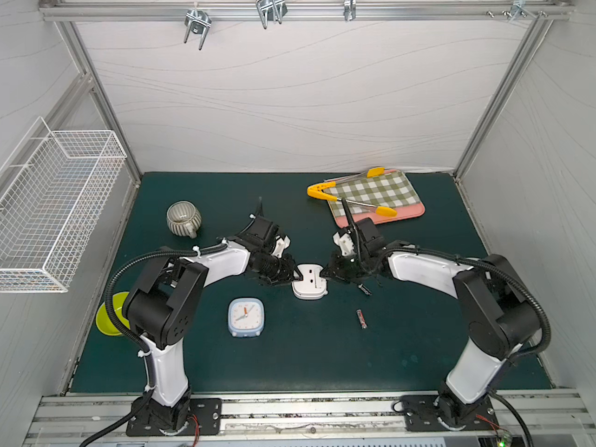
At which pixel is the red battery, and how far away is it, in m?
(360, 314), 0.892 m
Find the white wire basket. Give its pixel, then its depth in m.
(32, 224), 0.696 m
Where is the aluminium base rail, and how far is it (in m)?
(53, 420), 0.758 m
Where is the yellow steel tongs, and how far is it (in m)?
(315, 190), 1.153 m
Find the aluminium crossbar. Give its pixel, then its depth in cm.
(276, 9), 75.1 cm
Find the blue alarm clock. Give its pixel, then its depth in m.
(246, 315), 0.866 m
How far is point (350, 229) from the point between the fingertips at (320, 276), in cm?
20.8
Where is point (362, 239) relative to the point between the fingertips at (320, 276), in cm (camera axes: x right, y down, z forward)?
7.8, -11.7, -16.2
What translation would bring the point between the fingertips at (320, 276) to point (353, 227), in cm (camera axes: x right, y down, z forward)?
6.1, -14.4, -15.1
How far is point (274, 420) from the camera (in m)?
0.753
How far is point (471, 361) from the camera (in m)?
0.581
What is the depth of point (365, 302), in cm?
94.0
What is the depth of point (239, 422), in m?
0.745
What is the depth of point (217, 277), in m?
0.616
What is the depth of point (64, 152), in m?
0.811
